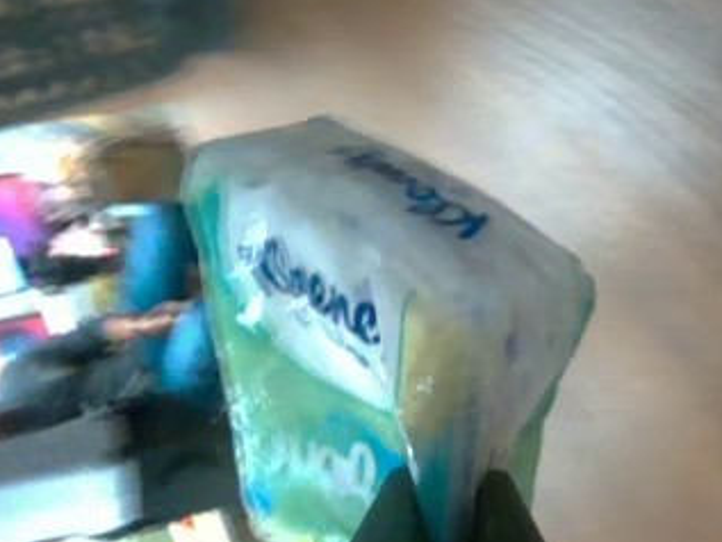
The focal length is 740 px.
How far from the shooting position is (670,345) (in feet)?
0.753

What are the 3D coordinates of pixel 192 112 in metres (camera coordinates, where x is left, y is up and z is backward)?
(0.172, 0.165, -0.784)

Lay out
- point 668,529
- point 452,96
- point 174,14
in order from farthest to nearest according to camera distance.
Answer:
1. point 174,14
2. point 452,96
3. point 668,529

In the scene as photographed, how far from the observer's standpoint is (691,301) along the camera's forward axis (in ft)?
0.706

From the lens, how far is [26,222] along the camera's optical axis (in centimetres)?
266.4

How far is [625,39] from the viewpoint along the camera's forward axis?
20.9cm

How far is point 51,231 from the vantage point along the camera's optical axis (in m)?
2.595

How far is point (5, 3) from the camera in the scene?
0.507 metres

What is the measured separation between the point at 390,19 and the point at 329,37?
77 millimetres

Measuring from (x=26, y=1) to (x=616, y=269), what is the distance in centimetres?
44.8

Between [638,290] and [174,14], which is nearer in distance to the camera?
[638,290]

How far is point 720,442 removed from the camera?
22.1cm

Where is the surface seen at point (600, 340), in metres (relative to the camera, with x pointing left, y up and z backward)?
(-0.087, -0.025, -0.262)

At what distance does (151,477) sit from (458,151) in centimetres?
31.8

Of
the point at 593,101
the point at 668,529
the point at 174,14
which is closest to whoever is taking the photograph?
the point at 593,101

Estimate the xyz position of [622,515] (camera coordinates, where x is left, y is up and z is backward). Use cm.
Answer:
(-10.2, -9.5, -28.2)

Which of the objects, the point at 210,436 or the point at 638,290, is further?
the point at 210,436

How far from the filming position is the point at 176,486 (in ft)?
1.676

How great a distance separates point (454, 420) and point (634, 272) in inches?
6.50

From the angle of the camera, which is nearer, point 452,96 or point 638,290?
point 638,290

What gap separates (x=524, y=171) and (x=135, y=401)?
35.5 cm

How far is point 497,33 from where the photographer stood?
265 millimetres

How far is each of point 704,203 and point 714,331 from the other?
0.039 metres
